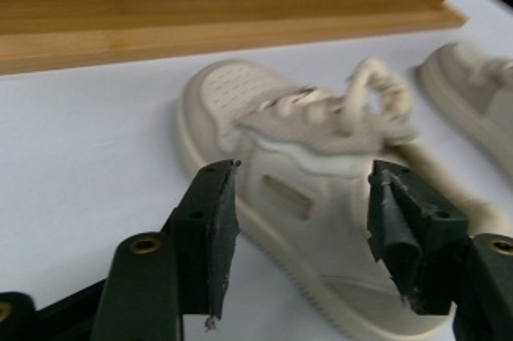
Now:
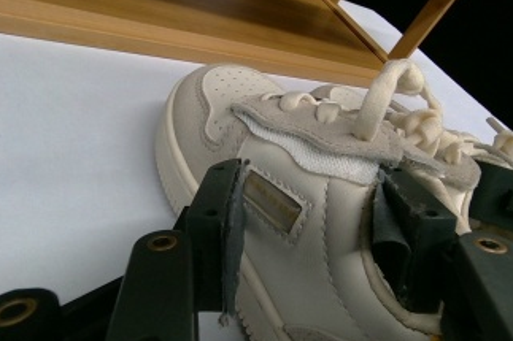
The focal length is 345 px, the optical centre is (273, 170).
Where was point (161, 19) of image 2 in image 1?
[251, 13]
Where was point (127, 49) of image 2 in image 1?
[242, 48]
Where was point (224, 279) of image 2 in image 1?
on the gripper
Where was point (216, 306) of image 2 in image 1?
on the gripper
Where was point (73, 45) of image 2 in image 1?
[209, 54]
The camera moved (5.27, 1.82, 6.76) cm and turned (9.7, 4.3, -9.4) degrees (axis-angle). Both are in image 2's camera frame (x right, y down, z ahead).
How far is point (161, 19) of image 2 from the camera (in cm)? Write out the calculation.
Same point in image 1: (251, 13)
Lens distortion: small
With the camera's turn undone = (251, 13) rotated by (-9.7, -4.3, 9.4) degrees = (247, 75)
Disparity in x = 247 - 161 = 86 px
Pixels from centre = 247 - 273 = -26 px
Depth = (focal length * move right - pixels from centre * move ahead) / disparity = (345 * 5.27 - (-26) * 6.76) / 86 = (1818.15 - (-175.76)) / 86 = 1993.91 / 86 = 23.2 cm
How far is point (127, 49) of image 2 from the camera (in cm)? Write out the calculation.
Same point in image 1: (242, 48)
Lens distortion: small
With the camera's turn undone = (242, 48) rotated by (-9.7, -4.3, 9.4) degrees = (233, 104)
Disparity in x = 233 - 127 = 106 px
Pixels from centre = 233 - 273 = -40 px
Depth = (focal length * move right - pixels from centre * move ahead) / disparity = (345 * 5.27 - (-40) * 6.76) / 106 = (1818.15 - (-270.4)) / 106 = 2088.55 / 106 = 19.7 cm
